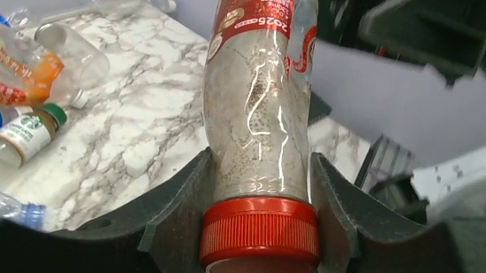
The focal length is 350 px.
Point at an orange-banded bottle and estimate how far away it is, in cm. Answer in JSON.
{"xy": [260, 231], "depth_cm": 10.0}
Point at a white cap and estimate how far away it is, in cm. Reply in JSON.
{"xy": [78, 102], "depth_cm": 57.1}
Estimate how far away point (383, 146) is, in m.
0.83
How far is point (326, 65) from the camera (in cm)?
81.9
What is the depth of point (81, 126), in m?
0.56
